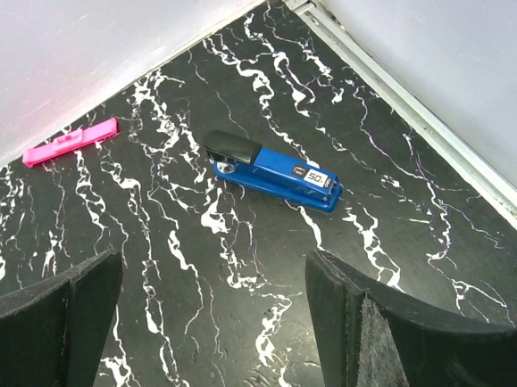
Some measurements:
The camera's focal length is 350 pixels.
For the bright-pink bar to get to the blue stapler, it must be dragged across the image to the right.
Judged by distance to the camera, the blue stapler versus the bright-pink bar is closer.
